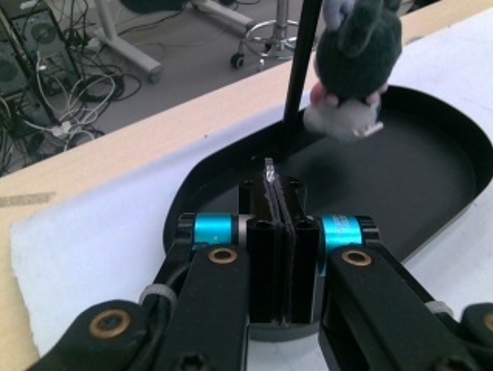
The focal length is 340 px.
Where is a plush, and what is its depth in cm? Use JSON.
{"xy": [360, 44], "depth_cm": 20.7}
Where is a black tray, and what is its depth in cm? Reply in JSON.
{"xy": [405, 177], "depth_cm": 30.1}
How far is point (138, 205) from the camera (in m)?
0.289
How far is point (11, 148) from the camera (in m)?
1.246
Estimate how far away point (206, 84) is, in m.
1.515
